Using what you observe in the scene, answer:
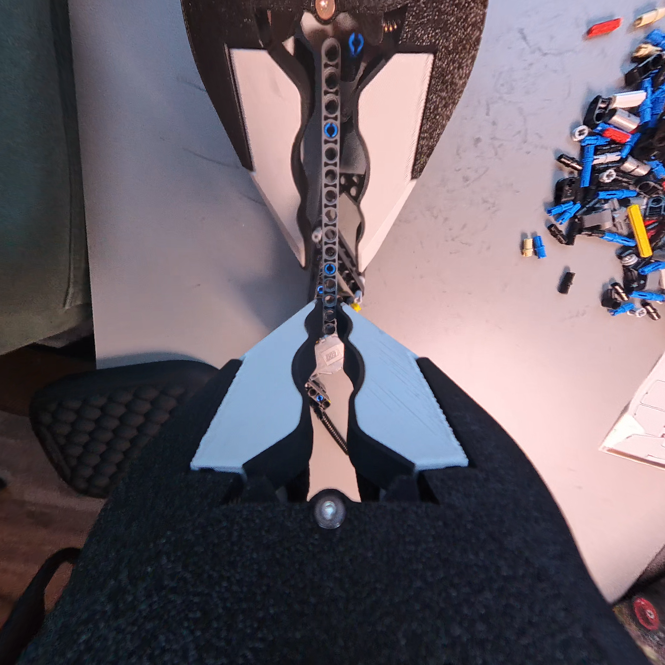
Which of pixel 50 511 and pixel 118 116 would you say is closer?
pixel 118 116

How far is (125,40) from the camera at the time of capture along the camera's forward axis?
16.8cm

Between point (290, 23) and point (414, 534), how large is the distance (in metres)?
0.15

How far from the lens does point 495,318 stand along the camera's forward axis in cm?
21.9

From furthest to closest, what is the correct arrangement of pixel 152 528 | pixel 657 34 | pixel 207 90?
pixel 657 34 → pixel 207 90 → pixel 152 528

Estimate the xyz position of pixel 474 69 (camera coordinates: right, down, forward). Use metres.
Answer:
(0.086, -0.160, 0.170)

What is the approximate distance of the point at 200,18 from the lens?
0.303 feet

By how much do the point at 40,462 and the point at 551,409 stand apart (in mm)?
1777

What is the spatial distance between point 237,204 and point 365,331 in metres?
0.15

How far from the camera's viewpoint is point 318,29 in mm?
105

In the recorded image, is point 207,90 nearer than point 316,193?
Yes

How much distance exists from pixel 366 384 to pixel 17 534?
7.076 ft

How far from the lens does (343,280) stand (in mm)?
174

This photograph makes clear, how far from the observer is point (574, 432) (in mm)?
252

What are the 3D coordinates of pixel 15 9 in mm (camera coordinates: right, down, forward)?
(-160, -162, 140)

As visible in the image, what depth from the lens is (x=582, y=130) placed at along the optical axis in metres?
0.18

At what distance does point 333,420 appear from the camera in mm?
253

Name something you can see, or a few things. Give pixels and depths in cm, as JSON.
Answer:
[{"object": "beam", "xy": [330, 173], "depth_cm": 12.4}, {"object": "black spring-like rod", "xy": [334, 432], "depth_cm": 24.8}, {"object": "light grey block", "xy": [329, 356], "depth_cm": 17.2}]
